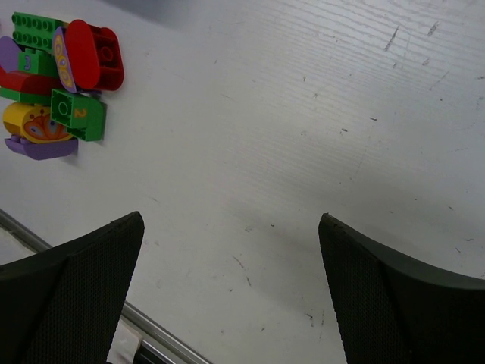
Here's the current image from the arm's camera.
The lateral shift required before the jaws line up with the small green lego at (81,113) is 159 millimeters left.
Only counting the approach direction, the red lego at (92,45) is forward of the fingertip plane by 194 millimeters.
The axial distance from the jaws to the green brick at (34,61) is 199 millimeters.
The along-axis distance from the fingertips to the small green lego at (81,113) works out to 165 millimeters.
Compared with the fingertips, the green brick at (34,61) sits off to the side by 203 millimeters left.
